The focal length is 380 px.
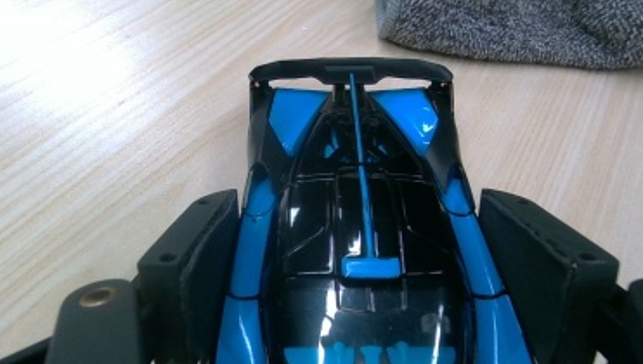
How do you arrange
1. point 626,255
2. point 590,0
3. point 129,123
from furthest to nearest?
point 590,0
point 129,123
point 626,255

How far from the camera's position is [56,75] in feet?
0.553

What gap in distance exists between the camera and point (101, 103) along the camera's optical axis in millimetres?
160

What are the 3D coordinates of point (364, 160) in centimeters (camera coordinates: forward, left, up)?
(9.4, -1.1, 0.5)

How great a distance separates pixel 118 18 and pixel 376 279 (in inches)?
7.69

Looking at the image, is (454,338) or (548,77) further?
(548,77)

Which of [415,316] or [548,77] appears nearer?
[415,316]

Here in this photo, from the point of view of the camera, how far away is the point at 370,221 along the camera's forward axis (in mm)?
84

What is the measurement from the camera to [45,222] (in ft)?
0.417

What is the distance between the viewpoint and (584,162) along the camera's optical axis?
15.1 cm

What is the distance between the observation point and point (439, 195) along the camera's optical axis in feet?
0.294

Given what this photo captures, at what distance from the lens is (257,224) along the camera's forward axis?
0.087 m

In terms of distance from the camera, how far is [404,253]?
8.0cm

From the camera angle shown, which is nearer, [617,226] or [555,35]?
[617,226]

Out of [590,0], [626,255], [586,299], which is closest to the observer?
[586,299]

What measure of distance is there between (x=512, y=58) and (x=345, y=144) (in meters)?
0.131

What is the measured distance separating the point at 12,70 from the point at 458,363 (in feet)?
0.690

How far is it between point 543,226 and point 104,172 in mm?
142

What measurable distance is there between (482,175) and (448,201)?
2.54 inches

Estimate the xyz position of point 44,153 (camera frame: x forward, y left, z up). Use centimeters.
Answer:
(14.4, 10.6, 1.1)

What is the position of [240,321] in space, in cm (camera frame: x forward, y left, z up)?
(7.4, 1.6, -2.8)

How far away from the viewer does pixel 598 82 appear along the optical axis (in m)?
0.180
